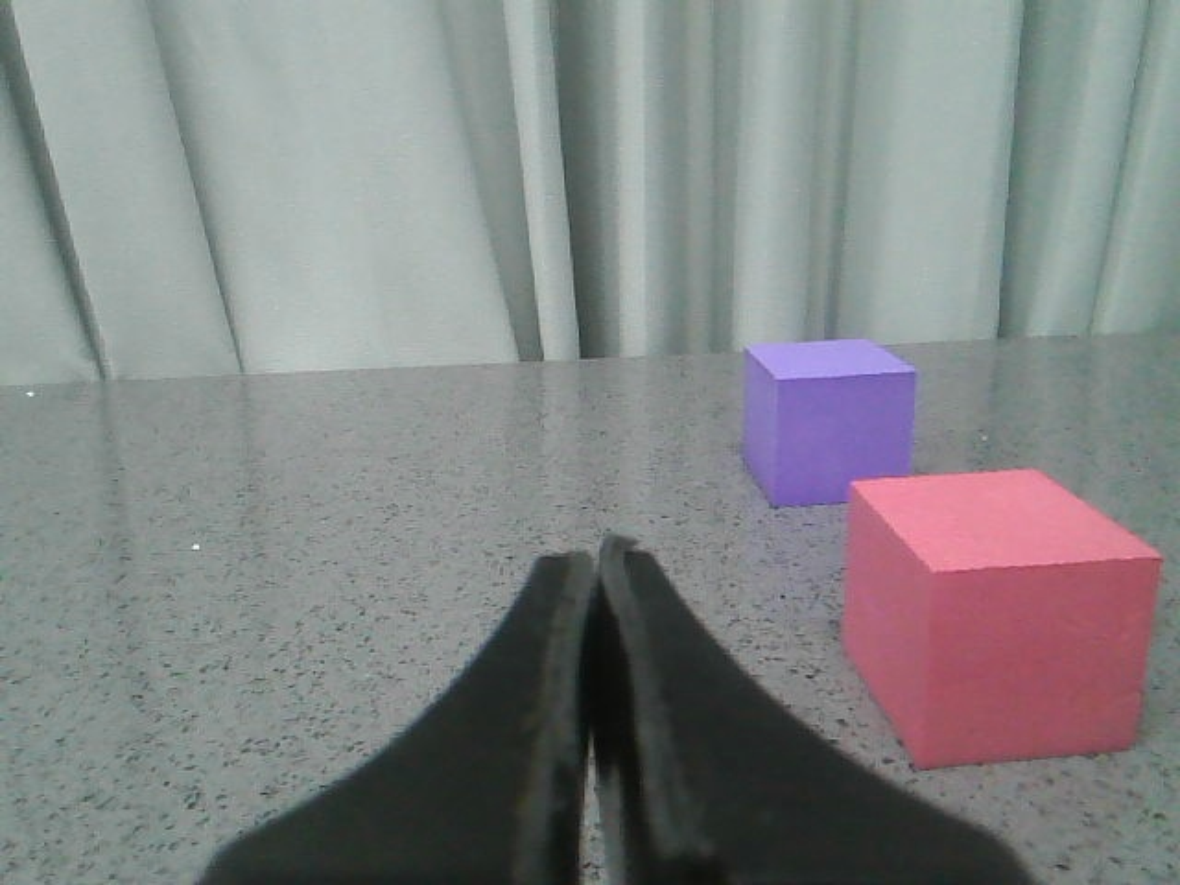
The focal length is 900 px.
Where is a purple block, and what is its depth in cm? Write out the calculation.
Pixel: (830, 404)
Endpoints: (743, 423), (913, 423)
Size in pixels = 913 - 743 = 170 px
Physical size: about 7.9 cm
Distance = focal length * physical size / size in pixels = 900 * 7.9 / 170 = 41.8 cm
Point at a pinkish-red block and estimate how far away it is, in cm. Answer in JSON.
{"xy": [1002, 600], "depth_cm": 22.8}
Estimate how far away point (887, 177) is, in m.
0.643
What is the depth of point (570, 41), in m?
0.616
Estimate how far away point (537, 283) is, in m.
0.650
